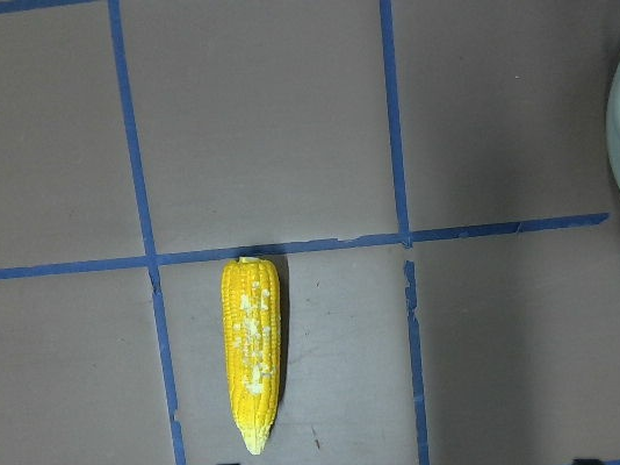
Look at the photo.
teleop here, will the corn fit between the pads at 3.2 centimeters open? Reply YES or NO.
NO

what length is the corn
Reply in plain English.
About 18.4 centimeters.

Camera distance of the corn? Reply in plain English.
Its depth is about 45.8 centimeters.

